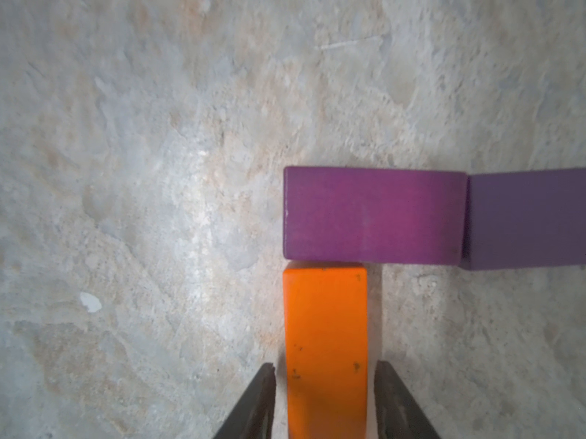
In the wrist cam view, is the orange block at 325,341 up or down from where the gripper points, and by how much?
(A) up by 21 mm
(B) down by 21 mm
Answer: A
